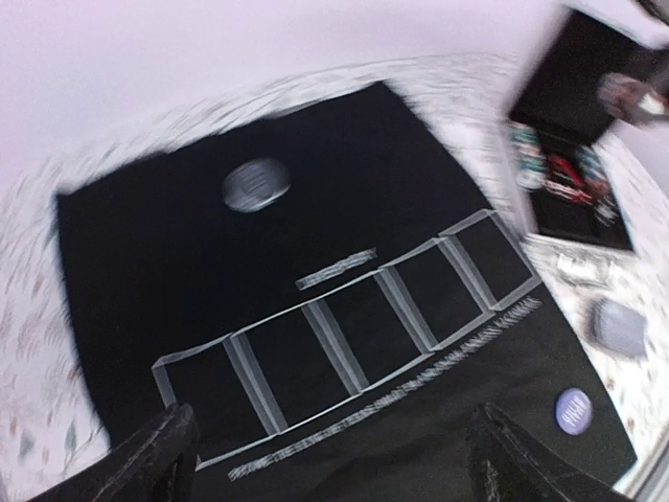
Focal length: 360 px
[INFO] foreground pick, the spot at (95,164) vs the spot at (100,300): The spot at (100,300)
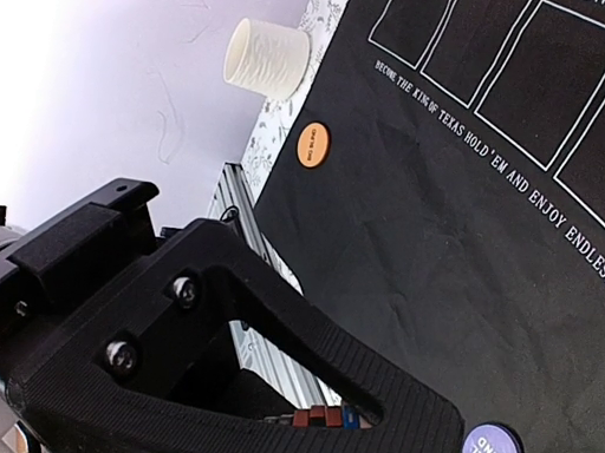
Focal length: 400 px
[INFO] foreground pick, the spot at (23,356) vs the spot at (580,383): The spot at (23,356)
